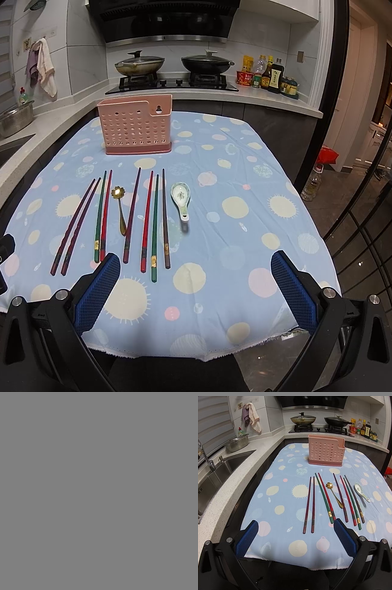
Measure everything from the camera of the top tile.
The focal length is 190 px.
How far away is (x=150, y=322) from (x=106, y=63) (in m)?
1.64

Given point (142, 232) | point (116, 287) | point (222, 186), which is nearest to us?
point (116, 287)

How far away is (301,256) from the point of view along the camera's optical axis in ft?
0.89

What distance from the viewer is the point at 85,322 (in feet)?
0.20

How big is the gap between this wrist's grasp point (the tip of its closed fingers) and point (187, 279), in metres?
0.13

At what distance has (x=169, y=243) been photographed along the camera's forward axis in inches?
11.18

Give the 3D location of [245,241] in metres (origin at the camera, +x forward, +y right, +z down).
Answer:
(0.292, 0.081, 0.074)

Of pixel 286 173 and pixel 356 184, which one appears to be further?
pixel 356 184

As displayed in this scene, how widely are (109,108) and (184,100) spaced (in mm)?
568

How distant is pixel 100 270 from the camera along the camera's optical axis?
8.8 cm

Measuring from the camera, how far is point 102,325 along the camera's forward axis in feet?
0.58

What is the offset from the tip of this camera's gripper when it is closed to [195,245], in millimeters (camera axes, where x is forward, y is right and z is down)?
(155, -2, 35)

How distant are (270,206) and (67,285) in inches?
15.31

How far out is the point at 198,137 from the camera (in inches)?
21.88

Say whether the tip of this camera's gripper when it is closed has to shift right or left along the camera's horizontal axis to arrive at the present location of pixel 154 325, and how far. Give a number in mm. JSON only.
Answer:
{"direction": "left", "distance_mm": 54}

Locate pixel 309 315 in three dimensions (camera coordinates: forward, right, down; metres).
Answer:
(0.059, 0.051, 0.053)

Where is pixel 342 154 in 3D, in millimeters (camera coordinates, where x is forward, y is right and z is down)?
(1788, 1842, -552)

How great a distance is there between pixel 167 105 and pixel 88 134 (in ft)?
1.12

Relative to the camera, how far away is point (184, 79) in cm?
116.9

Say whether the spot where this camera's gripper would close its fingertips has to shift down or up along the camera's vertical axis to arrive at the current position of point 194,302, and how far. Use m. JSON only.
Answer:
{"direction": "down", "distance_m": 0.097}

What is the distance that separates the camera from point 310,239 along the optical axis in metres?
0.30

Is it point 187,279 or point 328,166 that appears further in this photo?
point 328,166

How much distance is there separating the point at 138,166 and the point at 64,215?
20.6 centimetres

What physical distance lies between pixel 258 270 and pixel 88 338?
26.1 centimetres

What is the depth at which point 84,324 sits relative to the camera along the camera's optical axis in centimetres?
5.9

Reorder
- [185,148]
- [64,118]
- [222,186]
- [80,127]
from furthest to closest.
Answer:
[80,127] → [64,118] → [185,148] → [222,186]
